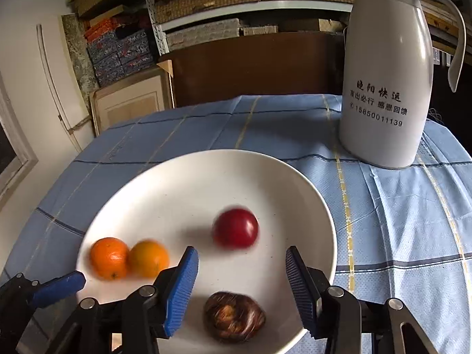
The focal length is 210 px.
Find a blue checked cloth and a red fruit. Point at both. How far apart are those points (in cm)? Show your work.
Blue checked cloth: at (413, 224), depth ≈ 18.0 cm
Red fruit: at (236, 227), depth ≈ 17.4 cm
Offset in the image plane ≈ 19.7 cm
Depth offset = 18.0 - 17.4 = 0.6 cm
Straight-line distance = sqrt(offset in the image plane^2 + depth offset^2) = sqrt(19.7^2 + 0.6^2) = 19.7 cm
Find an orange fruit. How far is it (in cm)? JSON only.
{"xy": [148, 258], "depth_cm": 16.2}
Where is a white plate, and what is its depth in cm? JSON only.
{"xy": [159, 197], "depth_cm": 25.4}
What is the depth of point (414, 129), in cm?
19.9
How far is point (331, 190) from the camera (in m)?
0.236
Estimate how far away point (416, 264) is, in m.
0.149
